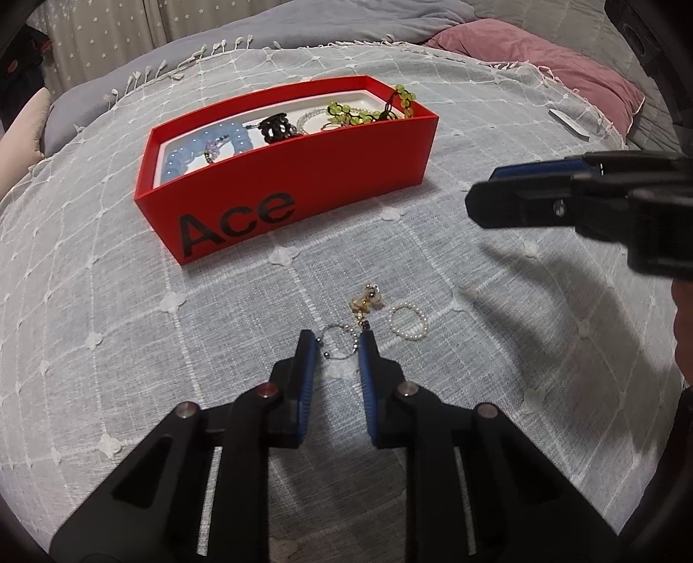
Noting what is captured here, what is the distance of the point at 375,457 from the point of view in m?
0.094

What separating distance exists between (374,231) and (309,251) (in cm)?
4.0

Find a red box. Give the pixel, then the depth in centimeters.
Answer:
[303, 182], 13.9 centimeters

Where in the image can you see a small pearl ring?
[408, 321]

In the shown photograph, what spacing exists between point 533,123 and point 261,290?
1.460 feet

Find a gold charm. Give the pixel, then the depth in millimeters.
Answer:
(367, 303), 133 millimeters

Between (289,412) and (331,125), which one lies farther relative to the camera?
(331,125)

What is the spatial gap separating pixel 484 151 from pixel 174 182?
25.8 cm

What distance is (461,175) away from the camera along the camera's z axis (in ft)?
0.622

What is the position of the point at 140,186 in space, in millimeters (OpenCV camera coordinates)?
(-100, -45, 106)

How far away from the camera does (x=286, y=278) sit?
0.460 ft

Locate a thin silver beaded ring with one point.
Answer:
(336, 344)

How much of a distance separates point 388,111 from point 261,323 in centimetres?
14.4

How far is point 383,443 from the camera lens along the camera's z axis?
66 millimetres

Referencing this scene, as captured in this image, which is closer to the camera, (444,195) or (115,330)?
(115,330)

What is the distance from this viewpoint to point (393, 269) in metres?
0.143

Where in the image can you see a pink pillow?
[542, 61]

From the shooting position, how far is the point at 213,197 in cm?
12.0

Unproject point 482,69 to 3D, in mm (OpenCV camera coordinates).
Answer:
(301, -416, 362)

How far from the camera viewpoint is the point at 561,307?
12.5 cm

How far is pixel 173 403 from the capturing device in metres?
0.103

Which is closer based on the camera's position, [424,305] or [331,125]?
[424,305]

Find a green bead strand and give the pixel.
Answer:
(364,118)
